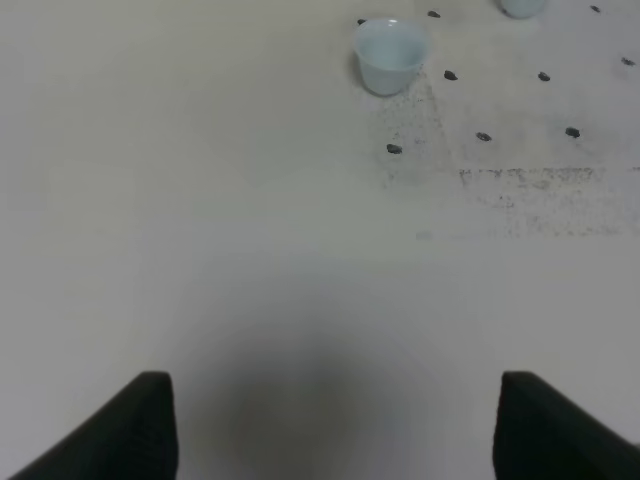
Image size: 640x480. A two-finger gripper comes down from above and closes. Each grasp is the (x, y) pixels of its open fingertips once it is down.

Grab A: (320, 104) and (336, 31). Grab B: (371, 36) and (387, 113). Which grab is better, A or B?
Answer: B

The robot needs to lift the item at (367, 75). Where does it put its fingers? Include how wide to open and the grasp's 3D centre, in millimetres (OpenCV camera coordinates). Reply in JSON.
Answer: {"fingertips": [[335, 63], [434, 82]], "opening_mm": 79, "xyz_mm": [46, -133, 475]}

